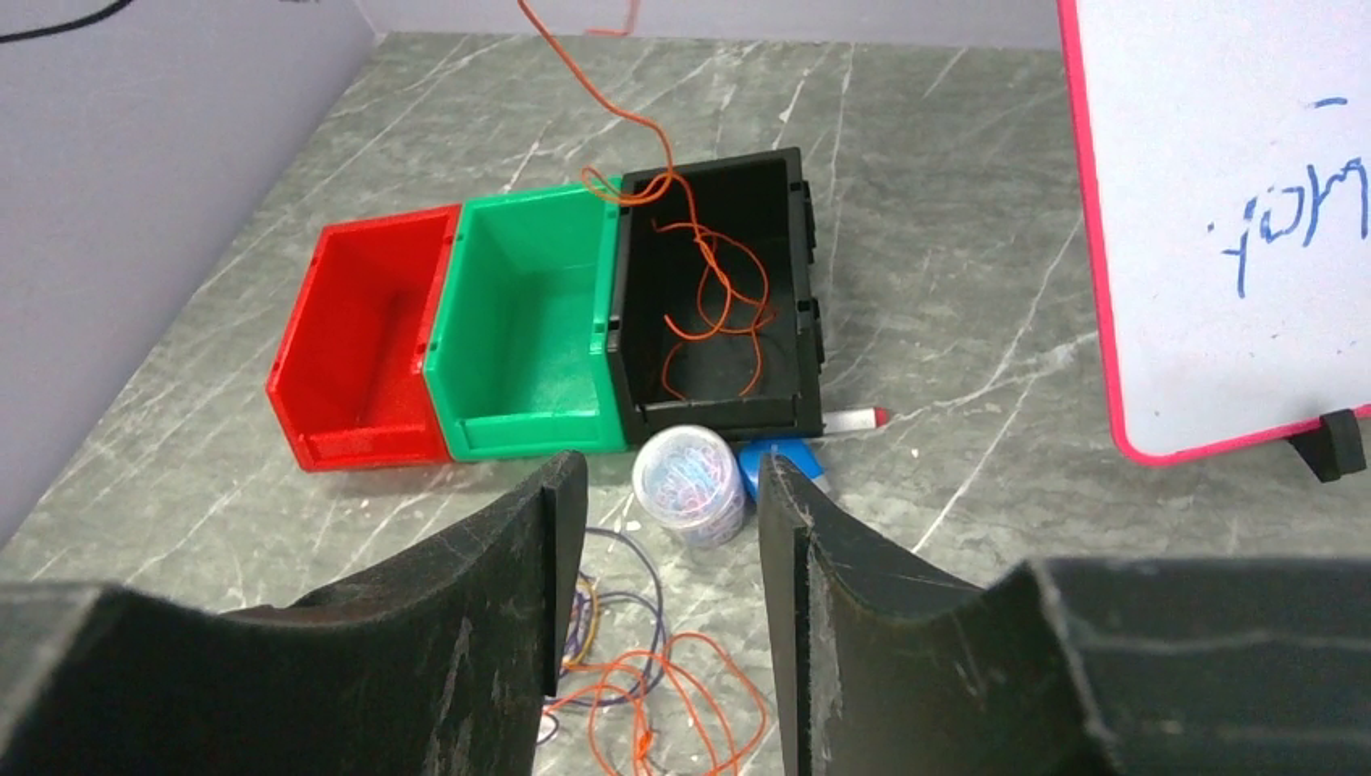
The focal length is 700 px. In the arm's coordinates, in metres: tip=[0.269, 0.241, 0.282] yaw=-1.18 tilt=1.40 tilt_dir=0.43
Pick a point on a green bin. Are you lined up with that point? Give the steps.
Green bin: pixel (516, 367)
Where the gripper would land if lowered vertically: (812, 666)
Offset right in the image ≈ -0.199 m
Offset up in the image ≈ 0.213 m
Image right, in the arm's axes = (cos(yaw), sin(yaw)) = (cos(-1.18), sin(-1.18)) = (0.381, -0.925)
Image up, in the arm's axes = (-sin(yaw), cos(yaw)) = (0.925, 0.381)
Move = offset right × image right + offset up × image up = -0.199 × (0.381, -0.925) + 0.213 × (0.925, 0.381) = (0.121, 0.265) m
New position = tip + move = (0.269, 0.241) + (0.121, 0.265) = (0.390, 0.506) m
Length of the move = √(0.121² + 0.265²) = 0.291 m
Lined up (within 0.02 m)? 0.291 ≥ 0.02, so no
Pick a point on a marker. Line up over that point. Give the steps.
Marker: pixel (844, 421)
Where the gripper would land if lowered vertically: (812, 666)
Offset right in the image ≈ 0.032 m
Offset up in the image ≈ 0.138 m
Image right, in the arm's axes = (cos(yaw), sin(yaw)) = (cos(-1.18), sin(-1.18)) = (0.381, -0.925)
Image up, in the arm's axes = (-sin(yaw), cos(yaw)) = (0.925, 0.381)
Move = offset right × image right + offset up × image up = 0.032 × (0.381, -0.925) + 0.138 × (0.925, 0.381) = (0.140, 0.023) m
New position = tip + move = (0.269, 0.241) + (0.140, 0.023) = (0.409, 0.264) m
Length of the move = √(0.140² + 0.023²) = 0.142 m
Lined up before the move (within 0.02 m)? 0.142 ≥ 0.02, so no
